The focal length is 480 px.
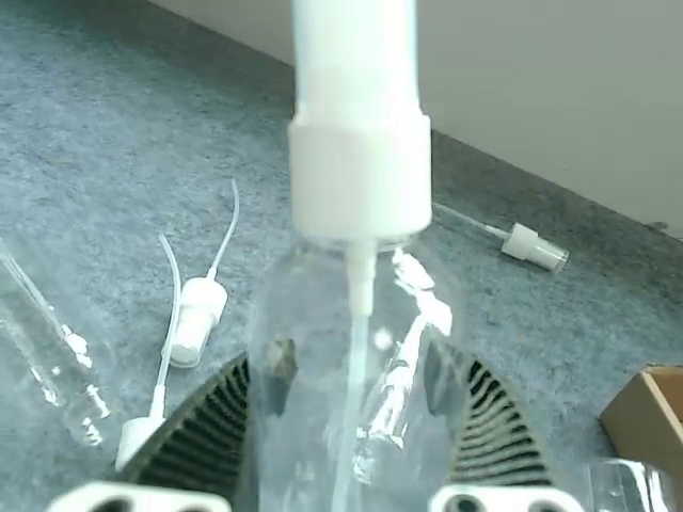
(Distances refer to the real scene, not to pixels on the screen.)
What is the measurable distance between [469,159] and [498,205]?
0.238ft

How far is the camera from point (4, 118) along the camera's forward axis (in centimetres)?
35.5

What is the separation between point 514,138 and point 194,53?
34.0 centimetres

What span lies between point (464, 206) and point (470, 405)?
299 mm

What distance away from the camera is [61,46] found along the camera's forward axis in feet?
1.53

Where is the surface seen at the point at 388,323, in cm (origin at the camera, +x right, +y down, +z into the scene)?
(0.6, 1.2, 8.7)

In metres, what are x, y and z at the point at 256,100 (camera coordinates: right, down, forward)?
(-0.092, -0.148, 0.456)

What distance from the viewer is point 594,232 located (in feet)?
1.29

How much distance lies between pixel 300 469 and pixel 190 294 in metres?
0.16

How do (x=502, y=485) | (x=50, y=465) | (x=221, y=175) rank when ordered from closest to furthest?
1. (x=502, y=485)
2. (x=50, y=465)
3. (x=221, y=175)

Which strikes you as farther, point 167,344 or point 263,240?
point 263,240

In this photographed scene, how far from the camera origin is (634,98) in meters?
0.38

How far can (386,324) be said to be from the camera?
0.285 feet

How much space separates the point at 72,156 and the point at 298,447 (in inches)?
12.66

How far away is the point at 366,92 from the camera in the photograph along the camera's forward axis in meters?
0.07

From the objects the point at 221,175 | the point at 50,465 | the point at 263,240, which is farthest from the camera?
the point at 221,175

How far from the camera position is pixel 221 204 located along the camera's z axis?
32.7cm

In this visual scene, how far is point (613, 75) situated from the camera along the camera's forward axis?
382 millimetres

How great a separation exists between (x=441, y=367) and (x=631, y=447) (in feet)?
0.62

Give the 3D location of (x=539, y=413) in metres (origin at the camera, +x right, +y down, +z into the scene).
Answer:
(0.095, 0.081, 0.248)

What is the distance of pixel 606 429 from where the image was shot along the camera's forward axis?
0.25 m

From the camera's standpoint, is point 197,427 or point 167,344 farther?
point 167,344

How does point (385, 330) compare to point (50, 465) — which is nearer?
point (385, 330)
